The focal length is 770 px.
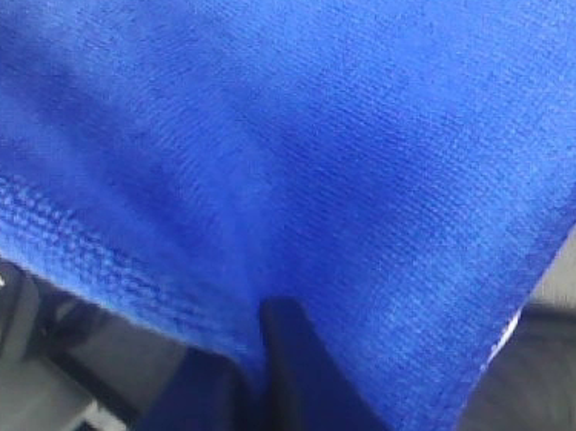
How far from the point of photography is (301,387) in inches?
3.61

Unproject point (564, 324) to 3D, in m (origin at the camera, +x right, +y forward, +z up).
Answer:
(0.099, 0.286, -0.039)

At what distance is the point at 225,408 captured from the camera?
0.087 m

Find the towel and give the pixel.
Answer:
(218, 19)

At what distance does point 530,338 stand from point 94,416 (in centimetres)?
25.9

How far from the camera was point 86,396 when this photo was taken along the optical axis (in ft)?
1.447

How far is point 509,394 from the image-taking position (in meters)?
0.311

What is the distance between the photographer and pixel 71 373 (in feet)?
1.426

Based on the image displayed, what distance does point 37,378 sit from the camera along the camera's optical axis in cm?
41.4

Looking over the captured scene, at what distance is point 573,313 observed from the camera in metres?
0.283

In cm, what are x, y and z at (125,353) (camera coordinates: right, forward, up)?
(-9.0, 42.9, -7.6)

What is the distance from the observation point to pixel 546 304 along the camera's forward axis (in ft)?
0.939

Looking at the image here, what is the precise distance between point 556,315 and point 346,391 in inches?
8.47
